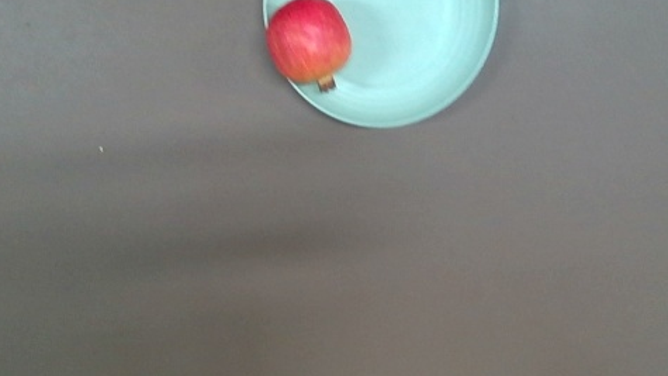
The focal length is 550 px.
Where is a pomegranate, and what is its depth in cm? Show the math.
Location: (307, 35)
Edges: (289, 77), (328, 0)
Apparent size = sqrt((328 - 289)^2 + (77 - 0)^2) = 86 px
Physical size: about 7.7 cm
Depth = focal length * physical size / apparent size = 550 * 7.7 / 86 = 49.2 cm
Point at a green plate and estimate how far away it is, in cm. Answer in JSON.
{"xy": [424, 26], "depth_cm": 53.5}
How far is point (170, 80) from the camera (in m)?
0.564
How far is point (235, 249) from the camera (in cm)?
61.7
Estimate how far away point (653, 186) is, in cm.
57.7
